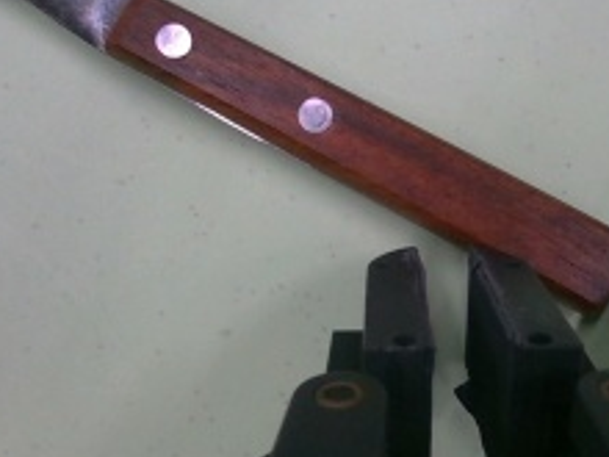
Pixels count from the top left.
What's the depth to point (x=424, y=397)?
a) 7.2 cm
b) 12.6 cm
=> a
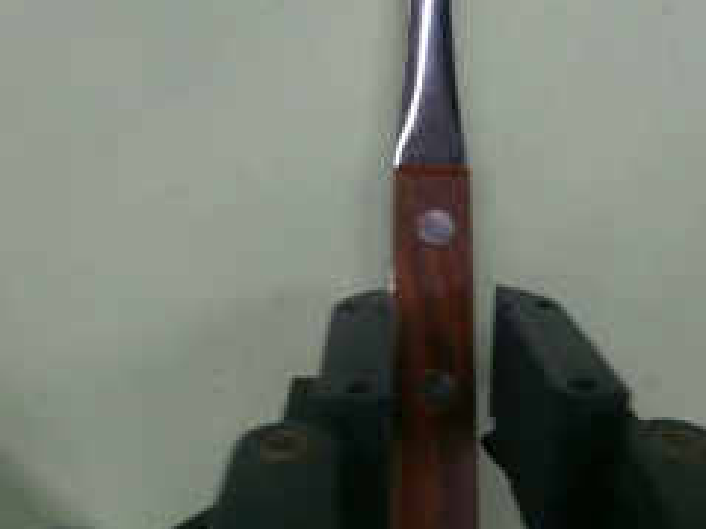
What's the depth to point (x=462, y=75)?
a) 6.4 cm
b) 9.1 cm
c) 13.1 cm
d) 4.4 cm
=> c
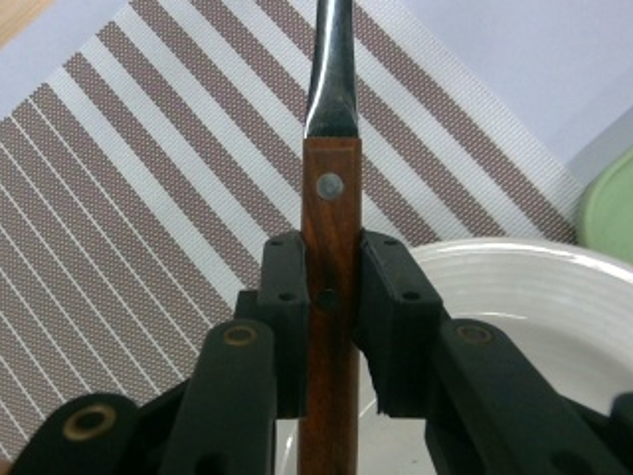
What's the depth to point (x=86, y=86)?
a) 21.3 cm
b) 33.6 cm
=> a
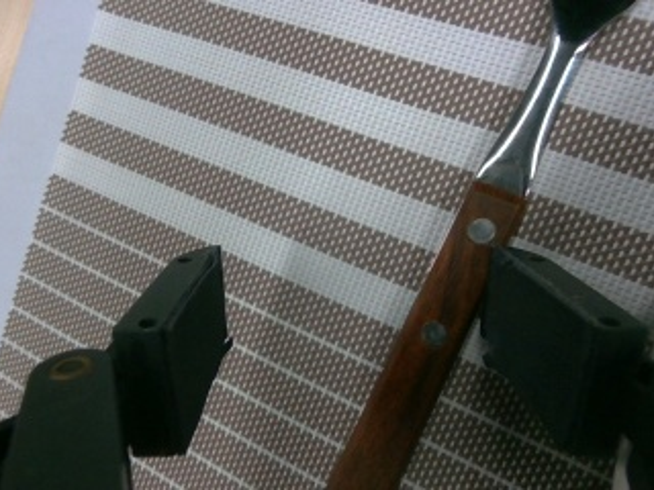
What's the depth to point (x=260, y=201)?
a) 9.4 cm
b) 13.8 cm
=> b
